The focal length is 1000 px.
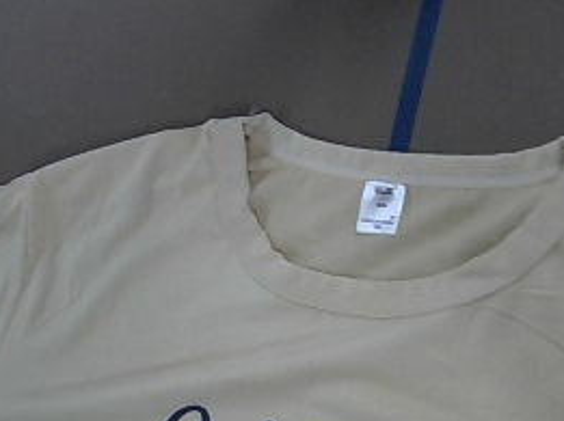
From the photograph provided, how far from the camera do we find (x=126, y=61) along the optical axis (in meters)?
0.555

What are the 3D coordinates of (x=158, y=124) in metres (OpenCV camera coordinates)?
(-0.067, -0.047, 0.540)

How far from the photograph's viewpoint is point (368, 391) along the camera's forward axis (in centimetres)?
47.1

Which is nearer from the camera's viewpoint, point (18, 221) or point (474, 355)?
point (474, 355)

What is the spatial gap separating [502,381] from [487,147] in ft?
0.352

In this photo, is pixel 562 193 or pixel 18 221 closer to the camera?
pixel 562 193

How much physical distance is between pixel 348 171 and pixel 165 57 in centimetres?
12.7

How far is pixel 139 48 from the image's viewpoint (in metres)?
0.553

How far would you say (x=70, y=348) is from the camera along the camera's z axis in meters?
0.536

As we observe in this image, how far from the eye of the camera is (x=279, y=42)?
52.1cm

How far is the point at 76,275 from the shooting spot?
54.4 cm

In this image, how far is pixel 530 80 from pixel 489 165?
43 millimetres

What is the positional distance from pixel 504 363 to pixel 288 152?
149 millimetres

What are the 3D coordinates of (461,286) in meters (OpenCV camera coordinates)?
(0.082, 0.035, 0.464)

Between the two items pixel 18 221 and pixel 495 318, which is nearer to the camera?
pixel 495 318

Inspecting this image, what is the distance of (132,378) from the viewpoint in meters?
0.518

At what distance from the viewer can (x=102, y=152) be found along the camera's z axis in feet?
1.803

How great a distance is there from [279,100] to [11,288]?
0.187 m

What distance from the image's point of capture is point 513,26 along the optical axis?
0.475 m

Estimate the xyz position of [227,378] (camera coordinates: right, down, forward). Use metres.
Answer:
(-0.027, 0.085, 0.498)
